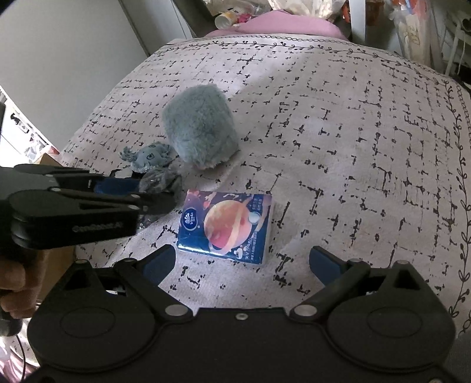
Would a finger opening of 24 mm be wide enough for the blue tissue pack? Return a boolean. false
In the camera's frame, what displacement brings the fluffy blue plush located at column 198, row 120 to where the blue tissue pack located at column 221, row 225 is? Give left/right, up/down and forward/back. right by 23 mm, then down by 88 mm, then back by 26 mm
